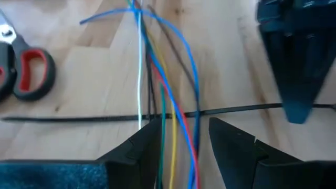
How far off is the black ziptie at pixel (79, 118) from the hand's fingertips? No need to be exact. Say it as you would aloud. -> ninety-eight millimetres
